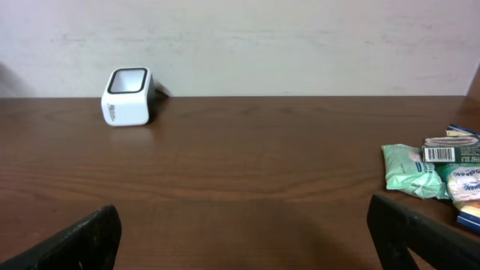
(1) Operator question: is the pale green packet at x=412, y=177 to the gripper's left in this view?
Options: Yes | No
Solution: No
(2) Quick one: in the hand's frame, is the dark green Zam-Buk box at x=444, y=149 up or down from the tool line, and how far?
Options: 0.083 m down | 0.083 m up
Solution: 0.083 m down
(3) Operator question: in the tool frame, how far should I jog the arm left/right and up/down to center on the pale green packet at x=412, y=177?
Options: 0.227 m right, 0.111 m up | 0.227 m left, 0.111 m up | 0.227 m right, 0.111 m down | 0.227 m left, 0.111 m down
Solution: 0.227 m right, 0.111 m down
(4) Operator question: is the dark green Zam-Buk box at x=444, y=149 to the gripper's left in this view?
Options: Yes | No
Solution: No
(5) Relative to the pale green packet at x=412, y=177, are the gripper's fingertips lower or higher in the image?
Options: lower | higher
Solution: lower
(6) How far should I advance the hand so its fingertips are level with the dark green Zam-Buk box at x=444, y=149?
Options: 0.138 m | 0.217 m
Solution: 0.217 m
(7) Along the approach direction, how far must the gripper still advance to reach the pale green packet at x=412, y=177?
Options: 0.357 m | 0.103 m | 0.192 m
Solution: 0.192 m
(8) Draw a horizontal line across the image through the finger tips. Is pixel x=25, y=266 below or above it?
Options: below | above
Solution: below
